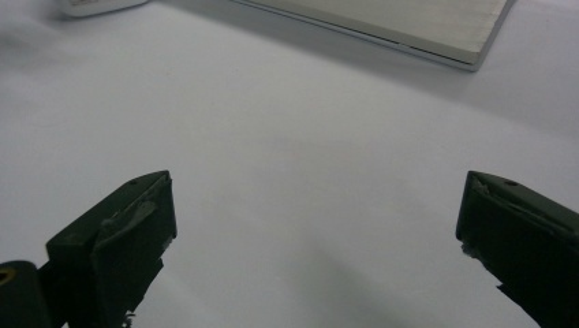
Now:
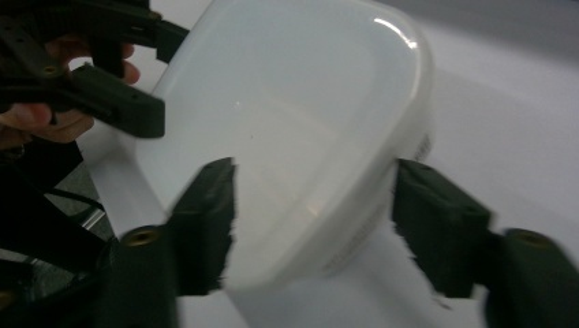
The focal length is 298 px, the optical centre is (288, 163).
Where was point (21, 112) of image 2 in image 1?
out of view
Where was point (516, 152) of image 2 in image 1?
[296, 100]
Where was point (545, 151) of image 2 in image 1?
[311, 98]
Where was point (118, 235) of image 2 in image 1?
out of view
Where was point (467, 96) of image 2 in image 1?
[272, 73]
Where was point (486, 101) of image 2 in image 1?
[283, 75]
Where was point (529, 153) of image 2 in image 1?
[302, 100]
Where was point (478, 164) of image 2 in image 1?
[274, 107]
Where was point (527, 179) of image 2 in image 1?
[300, 112]
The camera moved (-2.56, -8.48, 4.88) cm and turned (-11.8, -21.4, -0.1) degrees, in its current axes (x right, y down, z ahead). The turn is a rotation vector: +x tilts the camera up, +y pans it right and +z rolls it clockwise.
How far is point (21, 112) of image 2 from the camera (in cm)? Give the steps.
Match in image 1: out of view, so can't triangulate
Depth by eye ≈ 16.0 cm
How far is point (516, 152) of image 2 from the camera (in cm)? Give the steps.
Match in image 1: (296, 100)
Lens distortion: small
Without the rotation = (296, 100) rotated by (11.8, 21.4, 0.1) degrees = (420, 22)
Shift in y = 22 - 152 = -130 px
Pixels from centre = 22 - 163 = -141 px
Depth = (focal length * move down - pixels from centre * move ahead) / shift = (298 * (-8.48) - (-141) * 4.88) / (-130) = (-2527.04 - (-688.08)) / (-130) = -1838.96 / (-130) = 14.1 cm
